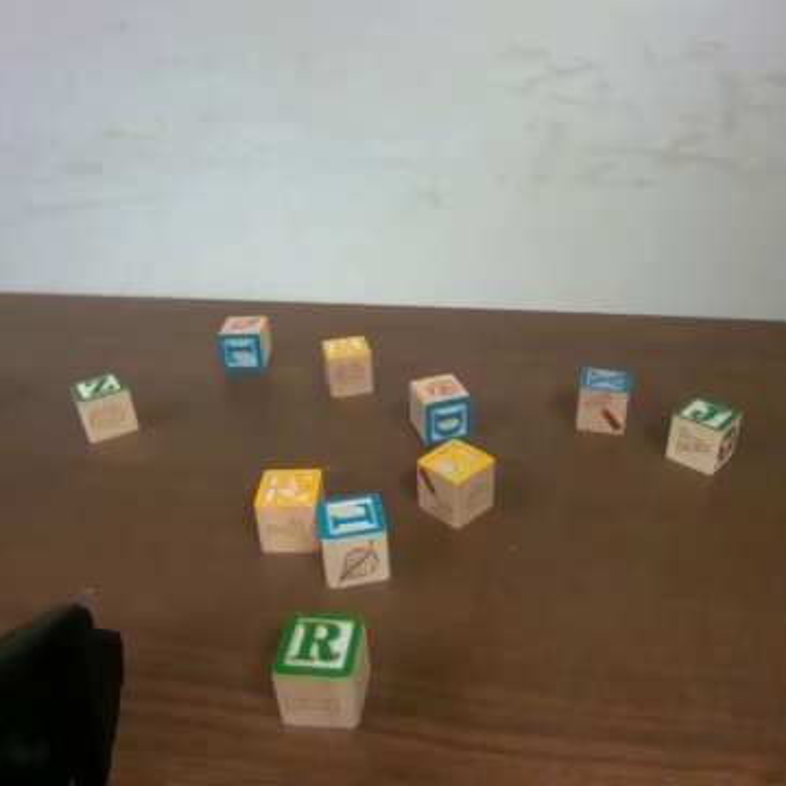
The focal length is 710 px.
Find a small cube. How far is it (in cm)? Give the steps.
Location: (706, 424)
Opposite edges: (692, 468), (713, 404)
Apparent size = sqrt((713 - 692)^2 + (468 - 404)^2) = 67 px
True size ≈ 4.0 cm
Depth = focal length * true size / apparent size = 710 * 4.0 / 67 = 42.4 cm
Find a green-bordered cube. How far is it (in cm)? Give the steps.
Location: (99, 394)
Opposite edges: (97, 379), (113, 436)
Apparent size = sqrt((113 - 97)^2 + (436 - 379)^2) = 59 px
True size ≈ 3.7 cm
Depth = focal length * true size / apparent size = 710 * 3.7 / 59 = 44.5 cm
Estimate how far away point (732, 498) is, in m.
0.39
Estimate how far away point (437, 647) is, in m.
0.30
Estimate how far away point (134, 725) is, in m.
0.27
